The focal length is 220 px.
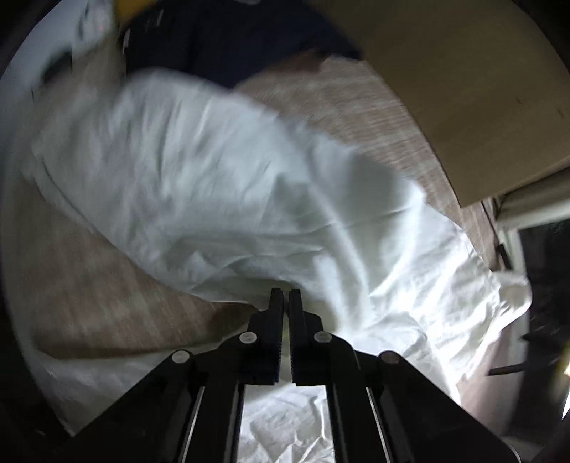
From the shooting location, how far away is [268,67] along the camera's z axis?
18.2cm

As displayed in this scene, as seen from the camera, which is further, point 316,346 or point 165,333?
point 165,333

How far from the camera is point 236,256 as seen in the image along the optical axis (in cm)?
13.3

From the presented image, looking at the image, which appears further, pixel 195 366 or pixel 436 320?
pixel 436 320

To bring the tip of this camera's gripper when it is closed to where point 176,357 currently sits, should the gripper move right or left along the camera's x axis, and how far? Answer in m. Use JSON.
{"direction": "left", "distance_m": 0.041}

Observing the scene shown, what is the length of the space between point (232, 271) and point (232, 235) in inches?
0.89

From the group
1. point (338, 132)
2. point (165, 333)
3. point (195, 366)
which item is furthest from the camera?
point (338, 132)

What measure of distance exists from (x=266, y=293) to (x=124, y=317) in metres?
0.11

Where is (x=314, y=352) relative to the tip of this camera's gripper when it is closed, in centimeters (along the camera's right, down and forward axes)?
(1.0, 0.8, -5.3)

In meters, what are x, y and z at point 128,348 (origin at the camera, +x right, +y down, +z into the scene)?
(-0.120, 0.085, 0.120)

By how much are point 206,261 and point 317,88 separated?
0.640 feet

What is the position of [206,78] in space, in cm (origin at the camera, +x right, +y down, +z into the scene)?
(-8.0, -16.1, 16.8)

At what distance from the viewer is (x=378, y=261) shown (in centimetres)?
14.2

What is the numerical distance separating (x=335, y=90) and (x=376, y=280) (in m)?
0.19

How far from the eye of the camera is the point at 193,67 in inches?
6.42

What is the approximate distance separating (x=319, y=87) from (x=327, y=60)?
0.07m

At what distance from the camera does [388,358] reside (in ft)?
0.21

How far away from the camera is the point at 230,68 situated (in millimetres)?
173

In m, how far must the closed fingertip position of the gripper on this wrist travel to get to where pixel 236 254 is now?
0.04

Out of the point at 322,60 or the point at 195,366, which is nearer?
the point at 195,366

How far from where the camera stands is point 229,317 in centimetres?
14.0

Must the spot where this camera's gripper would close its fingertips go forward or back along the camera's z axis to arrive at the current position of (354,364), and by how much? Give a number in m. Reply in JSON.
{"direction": "back", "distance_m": 0.066}

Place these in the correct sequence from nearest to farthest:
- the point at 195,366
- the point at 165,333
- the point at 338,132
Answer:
the point at 195,366 → the point at 165,333 → the point at 338,132

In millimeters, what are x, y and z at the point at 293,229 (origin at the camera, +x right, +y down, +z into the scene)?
(5, -5, 139)

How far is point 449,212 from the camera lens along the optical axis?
19.5 cm

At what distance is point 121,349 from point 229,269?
116mm

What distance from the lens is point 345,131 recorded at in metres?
0.18
